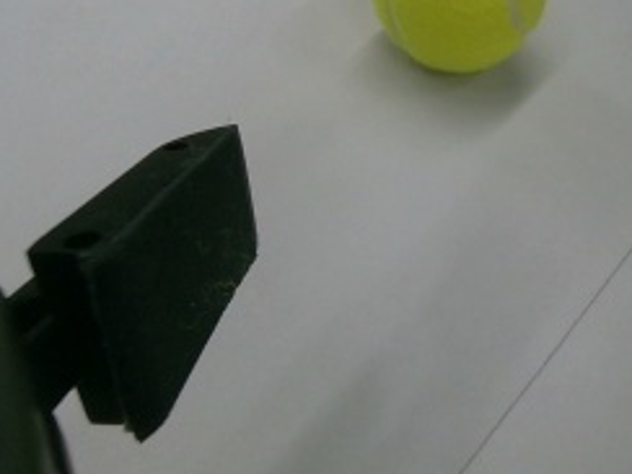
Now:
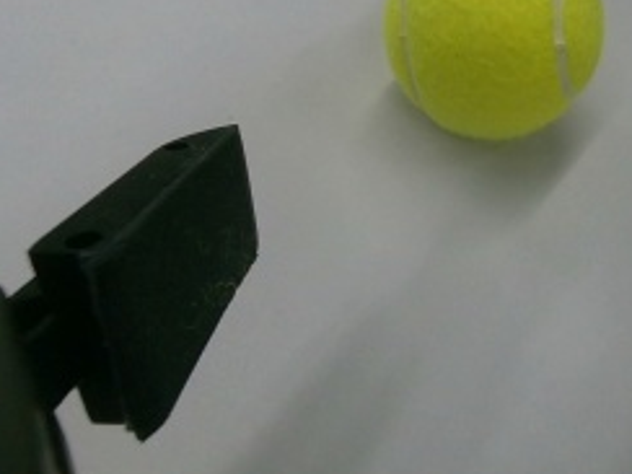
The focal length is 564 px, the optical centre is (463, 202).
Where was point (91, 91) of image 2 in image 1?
[127, 33]
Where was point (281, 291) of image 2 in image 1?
[281, 181]
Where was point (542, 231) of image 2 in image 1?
[500, 146]
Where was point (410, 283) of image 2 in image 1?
[388, 179]
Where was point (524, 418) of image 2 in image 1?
[479, 278]
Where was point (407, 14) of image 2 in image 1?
out of view
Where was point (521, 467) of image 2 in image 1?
[475, 312]
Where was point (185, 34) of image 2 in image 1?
out of view
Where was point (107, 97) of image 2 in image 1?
[140, 37]
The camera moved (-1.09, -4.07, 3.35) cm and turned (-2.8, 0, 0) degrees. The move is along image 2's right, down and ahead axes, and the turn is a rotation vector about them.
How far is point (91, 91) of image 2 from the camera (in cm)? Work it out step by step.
Same point in image 1: (127, 33)
Lens distortion: small
Without the rotation = (127, 33) rotated by (2.8, 0, 0) degrees = (122, 2)
Parallax in y = 2 - 91 = -89 px
Pixels from centre = 2 - 202 = -200 px
Depth = (focal length × move down - pixels from centre × move ahead) / parallax = (564 × (-4.07) - (-200) × 3.35) / (-89) = (-2295.48 - (-670)) / (-89) = -1625.48 / (-89) = 18.3 cm
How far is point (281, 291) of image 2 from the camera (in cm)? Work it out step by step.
Same point in image 1: (281, 181)
Lens distortion: small
Without the rotation = (281, 181) rotated by (2.8, 0, 0) degrees = (280, 153)
Parallax in y = 153 - 291 = -138 px
Pixels from centre = 153 - 202 = -49 px
Depth = (focal length × move down - pixels from centre × move ahead) / parallax = (564 × (-4.07) - (-49) × 3.35) / (-138) = (-2295.48 - (-164.15)) / (-138) = -2131.33 / (-138) = 15.4 cm
